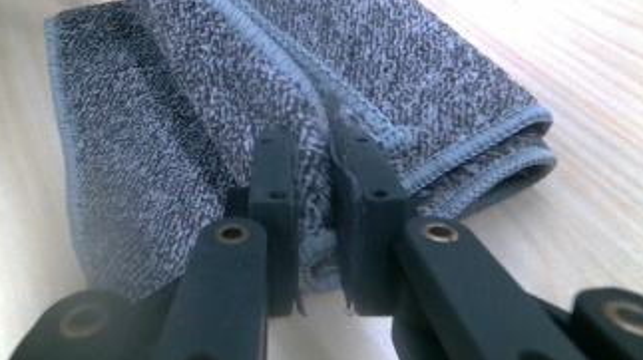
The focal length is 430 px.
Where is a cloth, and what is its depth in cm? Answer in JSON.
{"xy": [261, 36], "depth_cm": 11.6}
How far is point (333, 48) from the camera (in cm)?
14.2
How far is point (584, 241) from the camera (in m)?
0.13
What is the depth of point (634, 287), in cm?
12.2
